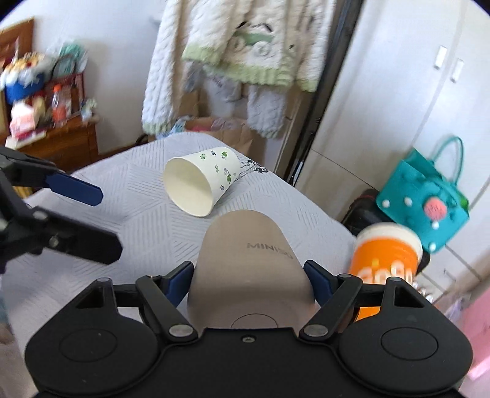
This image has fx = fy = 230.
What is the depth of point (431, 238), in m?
0.554
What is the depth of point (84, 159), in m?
0.821
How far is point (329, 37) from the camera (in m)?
0.645
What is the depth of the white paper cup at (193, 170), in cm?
25.3
